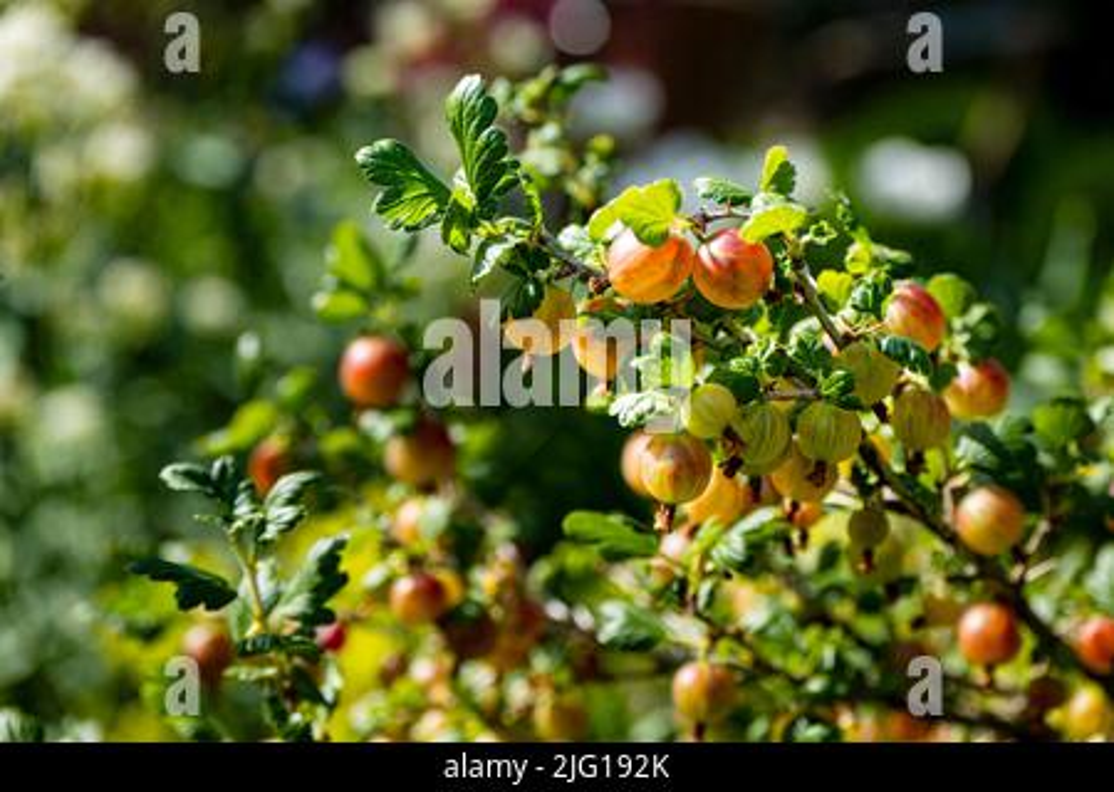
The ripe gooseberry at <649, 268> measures 1.7 centimetres across.
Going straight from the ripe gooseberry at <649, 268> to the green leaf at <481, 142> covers 4.6 centimetres.
